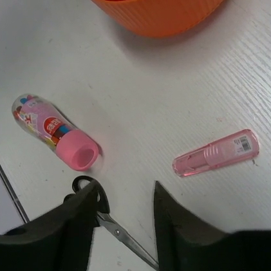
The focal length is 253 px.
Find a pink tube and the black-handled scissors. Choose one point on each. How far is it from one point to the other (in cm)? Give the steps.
Pink tube: at (216, 153), depth ≈ 24.1 cm
Black-handled scissors: at (123, 233), depth ≈ 30.3 cm
Offset across the image ≈ 13.2 cm
Depth offset = 30.3 - 24.1 = 6.2 cm
Total distance = √(offset across the image² + depth offset²) = √(13.2² + 6.2²) = 14.6 cm
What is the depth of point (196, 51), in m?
0.26
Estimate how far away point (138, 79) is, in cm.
29.5
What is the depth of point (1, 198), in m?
0.41
